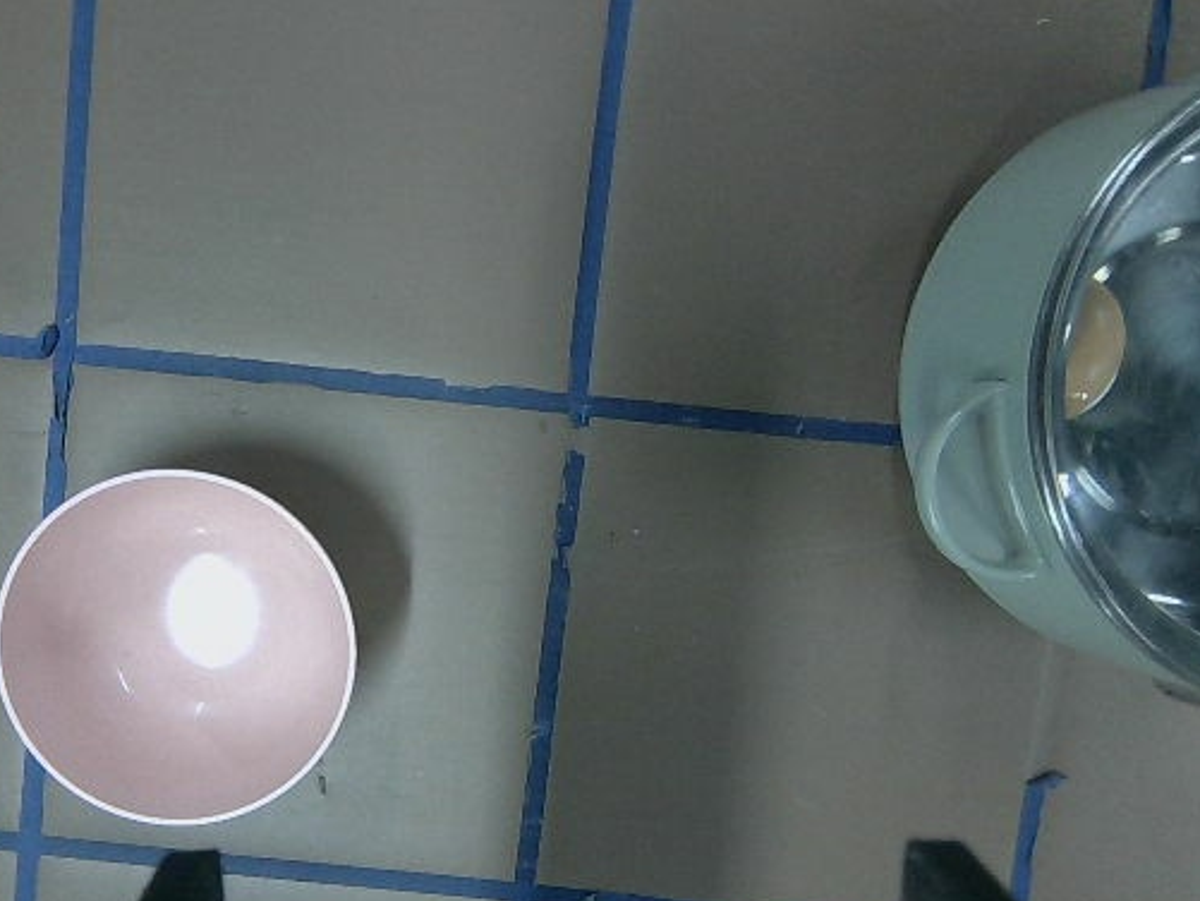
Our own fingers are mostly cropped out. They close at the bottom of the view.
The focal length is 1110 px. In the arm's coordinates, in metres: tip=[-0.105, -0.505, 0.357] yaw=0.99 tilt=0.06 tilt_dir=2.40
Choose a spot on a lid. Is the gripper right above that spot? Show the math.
Lid: at (1129, 351)
Where the gripper would land: (494, 559)
Gap right in the image ≈ 0.269 m
Gap up in the image ≈ 0.089 m
Image right, in the arm's axes = (cos(yaw), sin(yaw)) = (cos(0.99), sin(0.99)) = (0.549, 0.836)
Image up, in the arm's axes = (-sin(yaw), cos(yaw)) = (-0.836, 0.549)
Move = gap right × image right + gap up × image up = 0.269 × (0.549, 0.836) + 0.089 × (-0.836, 0.549) = (0.073, 0.274) m
Target = tip + move = (-0.105, -0.505) + (0.073, 0.274) = (-0.032, -0.231) m
Distance to move = √(0.073² + 0.274²) = 0.284 m
Lined up (within 0.02 m)? 0.284 ≥ 0.02, so no
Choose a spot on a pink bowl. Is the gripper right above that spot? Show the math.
Pink bowl: at (171, 617)
Where the gripper would land: (494, 559)
Gap right in the image ≈ -0.151 m
Gap up in the image ≈ -0.024 m
Image right, in the arm's axes = (cos(yaw), sin(yaw)) = (cos(0.99), sin(0.99)) = (0.549, 0.836)
Image up, in the arm's axes = (-sin(yaw), cos(yaw)) = (-0.836, 0.549)
Move = gap right × image right + gap up × image up = -0.151 × (0.549, 0.836) + (-0.024) × (-0.836, 0.549) = (-0.063, -0.139) m
Target = tip + move = (-0.105, -0.505) + (-0.063, -0.139) = (-0.168, -0.644) m
Distance to move = √((-0.063)² + (-0.139)²) = 0.153 m
Lined up (within 0.02 m)? 0.153 ≥ 0.02, so no
